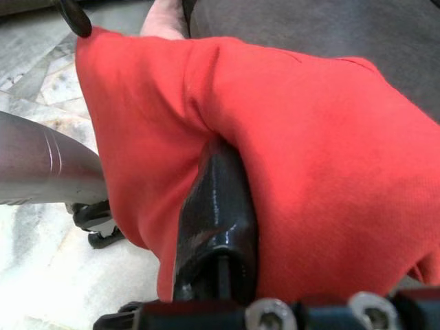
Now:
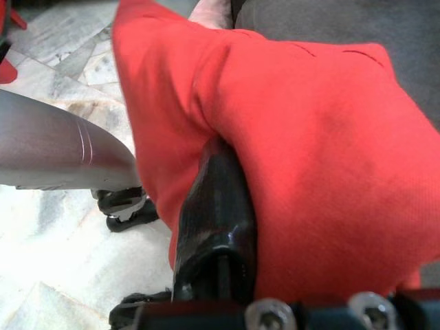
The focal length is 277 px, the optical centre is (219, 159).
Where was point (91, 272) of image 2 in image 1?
[79, 294]
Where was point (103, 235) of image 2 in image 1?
[86, 254]
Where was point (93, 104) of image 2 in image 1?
[56, 123]
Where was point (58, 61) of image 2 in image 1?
[10, 84]
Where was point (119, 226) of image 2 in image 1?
[102, 242]
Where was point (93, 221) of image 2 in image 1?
[73, 241]
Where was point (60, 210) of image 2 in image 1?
[35, 237]
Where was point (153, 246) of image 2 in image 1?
[141, 256]
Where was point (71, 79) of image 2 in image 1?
[28, 101]
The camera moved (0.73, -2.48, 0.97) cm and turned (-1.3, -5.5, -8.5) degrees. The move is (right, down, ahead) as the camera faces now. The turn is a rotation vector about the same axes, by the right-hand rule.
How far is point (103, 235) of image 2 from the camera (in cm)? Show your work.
Match in image 1: (86, 254)
Lens distortion: small
With the camera's turn undone = (86, 254) rotated by (1.3, 5.5, 8.5) degrees = (107, 226)
Parallax in y = 226 - 235 = -9 px, too small to triangulate
Estimated depth ≈ 77.9 cm
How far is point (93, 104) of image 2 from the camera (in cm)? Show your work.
Match in image 1: (56, 123)
Lens distortion: small
With the camera's turn undone = (56, 123) rotated by (1.3, 5.5, 8.5) degrees = (96, 98)
Parallax in y = 98 - 104 = -6 px, too small to triangulate
Estimated depth ≈ 100.2 cm
